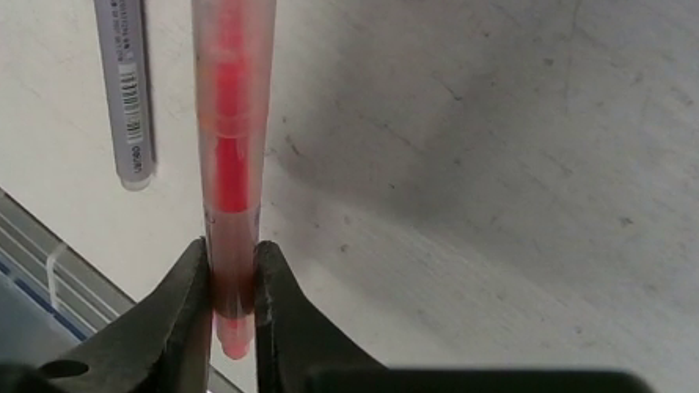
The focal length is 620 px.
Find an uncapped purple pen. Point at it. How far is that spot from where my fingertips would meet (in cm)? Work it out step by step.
Where the fingertips would meet: pixel (236, 254), depth ≈ 14.9 cm
Uncapped purple pen: pixel (118, 35), depth ≈ 15.3 cm
Forward = object depth − fingertip depth = 15.3 − 14.9 = 0.4 cm
Right of the fingertips ≈ -3.0 cm
Down from the fingertips ≈ -5.4 cm
Straight-line distance = √(forward² + right² + down²) = √(0.4² + (-3.0)² + (-5.4)²) = 6.2 cm
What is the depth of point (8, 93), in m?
0.228
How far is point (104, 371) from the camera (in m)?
0.073
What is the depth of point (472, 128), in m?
0.121
